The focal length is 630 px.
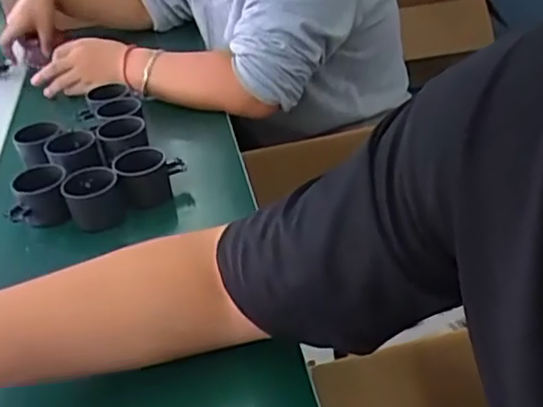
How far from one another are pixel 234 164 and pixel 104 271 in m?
0.334

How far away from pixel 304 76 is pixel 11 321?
1.747 ft

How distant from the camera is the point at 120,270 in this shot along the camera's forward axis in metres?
0.446

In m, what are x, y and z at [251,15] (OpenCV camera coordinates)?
(-0.025, -0.236, 0.796)

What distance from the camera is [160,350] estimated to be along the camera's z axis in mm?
464

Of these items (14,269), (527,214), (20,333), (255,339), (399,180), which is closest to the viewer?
(527,214)

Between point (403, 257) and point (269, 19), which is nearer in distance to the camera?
point (403, 257)

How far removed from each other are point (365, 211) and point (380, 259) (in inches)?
1.10

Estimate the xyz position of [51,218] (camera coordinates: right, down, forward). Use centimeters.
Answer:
(-23.0, 1.6, 66.2)

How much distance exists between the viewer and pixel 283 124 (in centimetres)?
94.5

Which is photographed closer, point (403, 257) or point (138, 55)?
point (403, 257)

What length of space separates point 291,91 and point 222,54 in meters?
0.106

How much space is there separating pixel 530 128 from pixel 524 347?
10.2 centimetres

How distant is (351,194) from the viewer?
14.12 inches

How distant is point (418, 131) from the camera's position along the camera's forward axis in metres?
0.312

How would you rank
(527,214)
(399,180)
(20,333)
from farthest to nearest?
1. (20,333)
2. (399,180)
3. (527,214)

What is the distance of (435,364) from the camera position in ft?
1.800

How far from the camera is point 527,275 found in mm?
275

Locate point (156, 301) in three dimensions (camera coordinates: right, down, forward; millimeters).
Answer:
(-83, 71, 453)

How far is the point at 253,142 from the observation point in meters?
0.947

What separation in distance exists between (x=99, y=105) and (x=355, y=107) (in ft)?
1.318

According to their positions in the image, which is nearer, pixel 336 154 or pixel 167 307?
pixel 167 307

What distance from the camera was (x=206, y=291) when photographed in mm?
463
